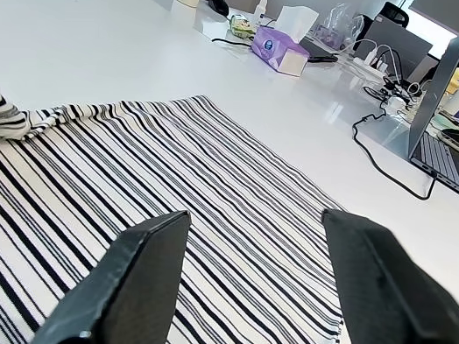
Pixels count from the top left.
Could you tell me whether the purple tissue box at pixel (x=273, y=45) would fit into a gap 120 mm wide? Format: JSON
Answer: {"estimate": true}
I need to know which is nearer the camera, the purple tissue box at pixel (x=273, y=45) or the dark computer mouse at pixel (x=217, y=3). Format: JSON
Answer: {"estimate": "purple tissue box"}
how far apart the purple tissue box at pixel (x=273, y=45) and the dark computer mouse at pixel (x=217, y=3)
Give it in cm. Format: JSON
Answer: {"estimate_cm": 37.2}
